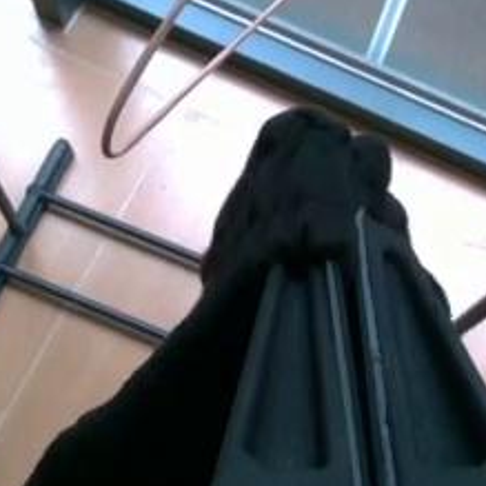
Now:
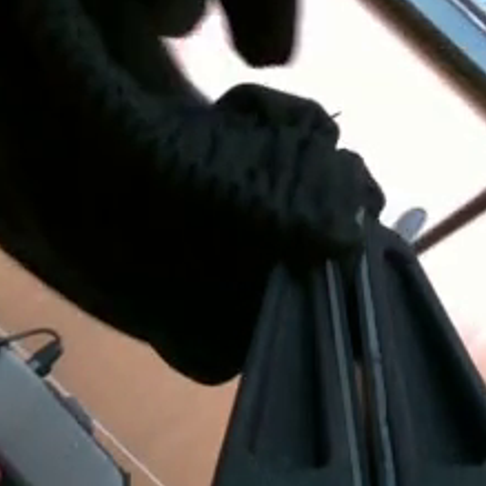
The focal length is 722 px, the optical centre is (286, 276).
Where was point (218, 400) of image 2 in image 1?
out of view
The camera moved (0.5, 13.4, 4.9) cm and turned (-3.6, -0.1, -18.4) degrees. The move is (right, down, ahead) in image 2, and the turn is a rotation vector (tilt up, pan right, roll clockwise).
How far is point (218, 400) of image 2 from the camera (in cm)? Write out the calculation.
In image 1: out of view, so can't triangulate
Estimated depth ≈ 120.3 cm
